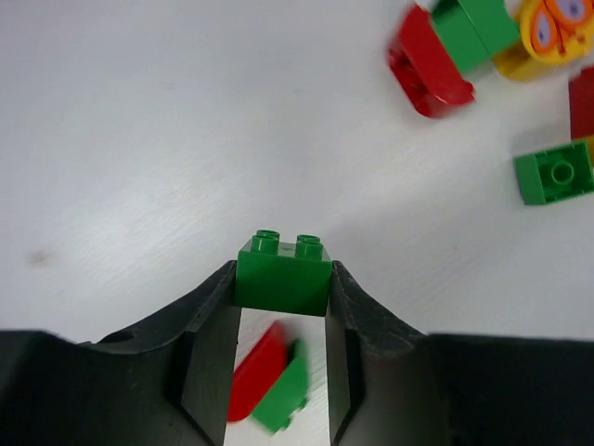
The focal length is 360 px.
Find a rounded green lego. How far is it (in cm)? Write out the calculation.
Pixel: (561, 171)
Edges: (562, 161), (562, 184)
Size in the image = 184 − 161 = 23 px
Real size ≈ 1.3 cm
Depth = focal length × real size / size in the image = 360 × 1.3 / 23 = 20.3 cm
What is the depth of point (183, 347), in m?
0.070
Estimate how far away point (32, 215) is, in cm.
23.6
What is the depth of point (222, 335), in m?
0.105
